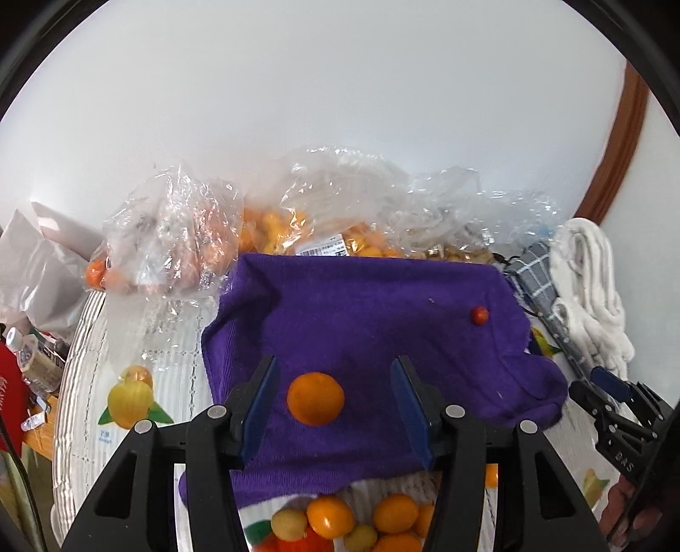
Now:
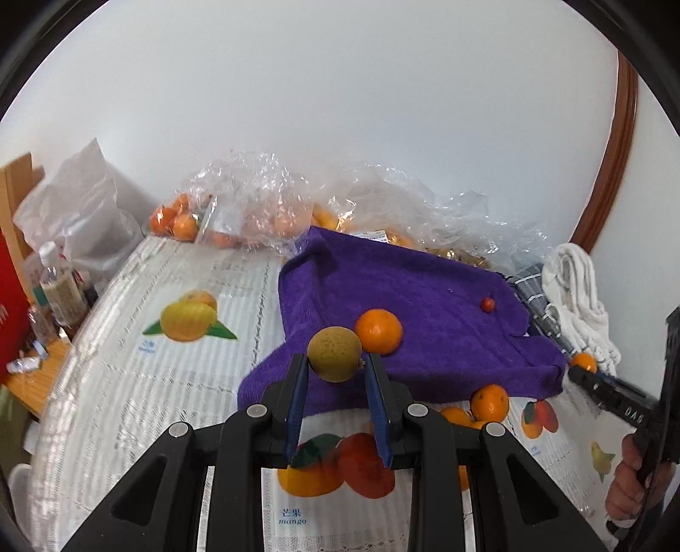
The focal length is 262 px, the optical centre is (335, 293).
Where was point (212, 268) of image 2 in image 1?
[144, 334]
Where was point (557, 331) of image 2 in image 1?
[565, 335]
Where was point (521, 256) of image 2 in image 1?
[525, 238]
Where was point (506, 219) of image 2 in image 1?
[505, 187]
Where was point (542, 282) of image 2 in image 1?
[550, 265]
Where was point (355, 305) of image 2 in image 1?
[296, 359]
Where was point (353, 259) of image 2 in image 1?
[301, 285]
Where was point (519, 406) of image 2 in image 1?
hidden
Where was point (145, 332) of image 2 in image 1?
[99, 422]
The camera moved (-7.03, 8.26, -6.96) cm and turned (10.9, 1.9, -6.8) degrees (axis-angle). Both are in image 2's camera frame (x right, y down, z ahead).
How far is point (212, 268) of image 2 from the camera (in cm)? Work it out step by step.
In image 1: (144, 334)
Lens distortion: too large to triangulate
Estimated depth ≈ 27.1 cm
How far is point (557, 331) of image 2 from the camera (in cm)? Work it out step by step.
In image 1: (565, 335)
Lens distortion: too large to triangulate
Estimated depth ≈ 32.4 cm
